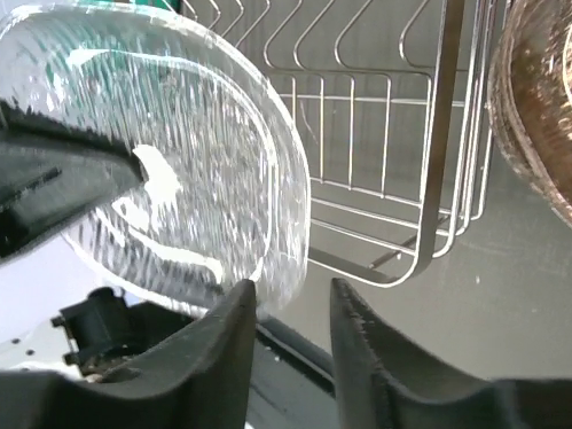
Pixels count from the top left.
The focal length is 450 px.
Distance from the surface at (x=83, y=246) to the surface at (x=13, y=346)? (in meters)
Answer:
About 0.353 m.
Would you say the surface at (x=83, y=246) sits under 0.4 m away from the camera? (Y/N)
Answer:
Y.
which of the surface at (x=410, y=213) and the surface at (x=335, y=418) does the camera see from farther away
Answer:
The surface at (x=335, y=418).
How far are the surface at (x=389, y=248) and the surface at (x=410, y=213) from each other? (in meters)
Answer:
About 0.033 m.
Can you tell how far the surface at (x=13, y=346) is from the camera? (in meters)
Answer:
About 0.482 m.
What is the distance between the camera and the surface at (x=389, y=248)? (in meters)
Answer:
About 0.332 m.
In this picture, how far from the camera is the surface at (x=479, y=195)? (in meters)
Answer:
About 0.275 m.
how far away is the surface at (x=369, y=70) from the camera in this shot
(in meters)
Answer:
About 0.320 m.
